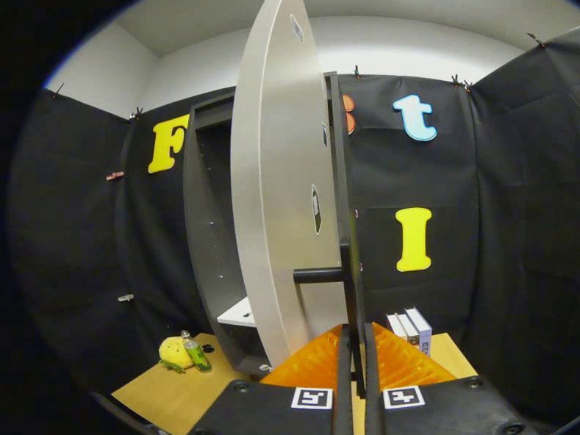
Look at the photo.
How far away from the viewer does the spot at pixel (170, 121) sit?
About 1041 millimetres.
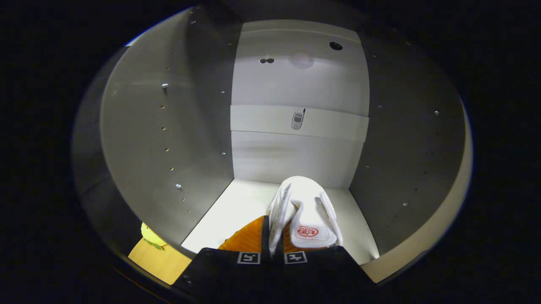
How far away from the viewer does the horizontal rail at pixel (261, 120) sit?
About 313 millimetres.
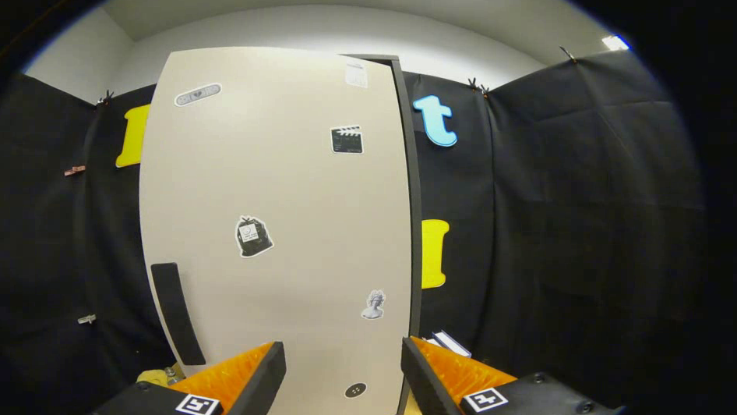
How far away from the viewer does the spot at pixel (433, 192) sit?
About 940 millimetres.
